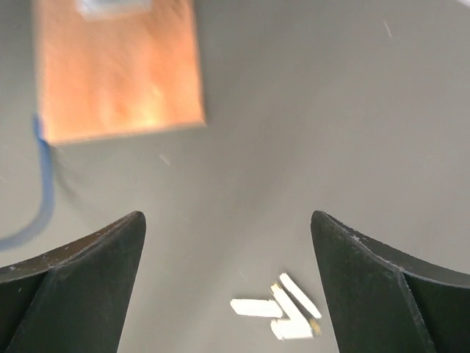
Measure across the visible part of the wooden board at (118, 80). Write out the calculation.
True size: about 16.7 cm
Endpoints: (114, 17), (123, 133)
Size in the image = sqrt((123 - 114)^2 + (133 - 17)^2) = 116 px
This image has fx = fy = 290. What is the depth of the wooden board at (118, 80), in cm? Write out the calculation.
Depth = focal length * true size / size in the image = 290 * 16.7 / 116 = 41.8 cm
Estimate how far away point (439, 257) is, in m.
0.353
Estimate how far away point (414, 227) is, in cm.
35.8
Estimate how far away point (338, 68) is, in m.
0.380
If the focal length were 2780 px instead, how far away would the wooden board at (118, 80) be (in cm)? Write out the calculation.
Depth = focal length * true size / size in the image = 2780 * 16.7 / 116 = 400.2 cm
